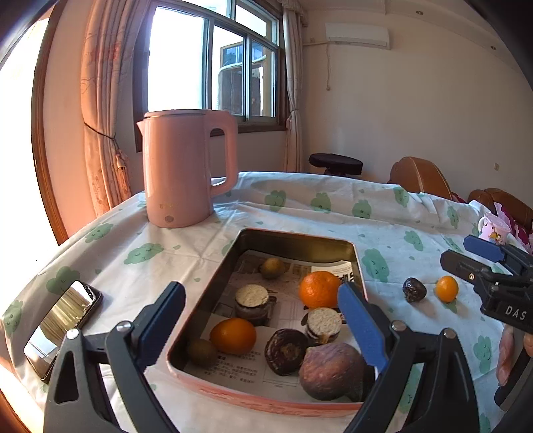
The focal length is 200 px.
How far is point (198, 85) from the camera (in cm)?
115.2
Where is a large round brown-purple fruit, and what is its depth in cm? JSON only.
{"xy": [332, 369], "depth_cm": 10.6}
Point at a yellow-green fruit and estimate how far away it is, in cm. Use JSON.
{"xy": [272, 268], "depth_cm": 23.8}
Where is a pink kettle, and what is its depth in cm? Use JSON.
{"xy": [178, 187], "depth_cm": 33.4}
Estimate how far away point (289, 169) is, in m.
2.384
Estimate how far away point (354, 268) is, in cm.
22.1
